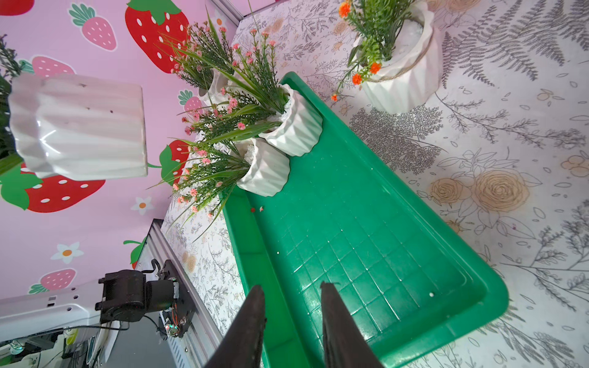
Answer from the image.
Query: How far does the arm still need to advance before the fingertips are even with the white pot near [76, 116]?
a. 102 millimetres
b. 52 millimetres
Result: a
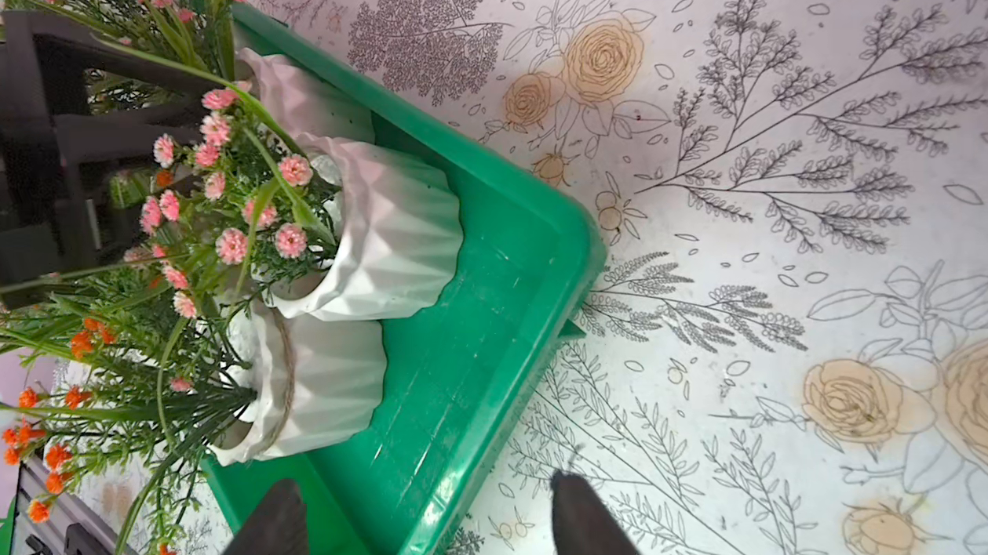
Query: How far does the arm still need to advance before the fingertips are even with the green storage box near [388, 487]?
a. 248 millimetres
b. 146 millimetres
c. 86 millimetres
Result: b
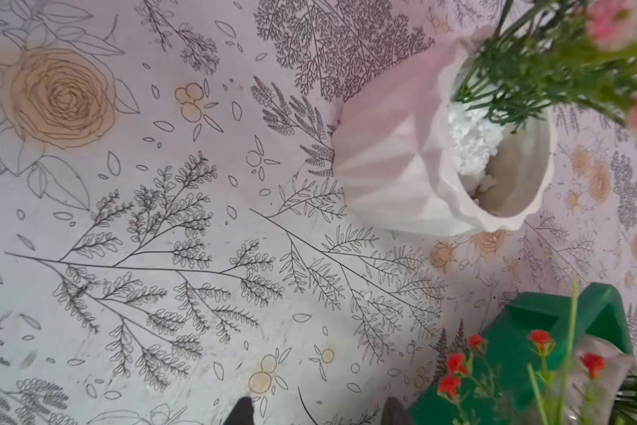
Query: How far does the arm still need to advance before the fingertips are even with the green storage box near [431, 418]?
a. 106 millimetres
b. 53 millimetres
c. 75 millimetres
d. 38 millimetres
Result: c
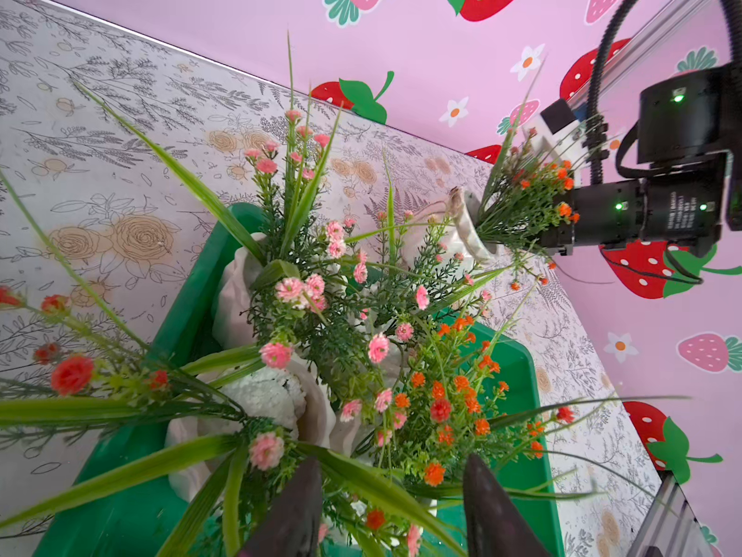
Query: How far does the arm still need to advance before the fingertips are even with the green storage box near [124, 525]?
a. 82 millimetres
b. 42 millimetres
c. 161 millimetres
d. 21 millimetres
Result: b
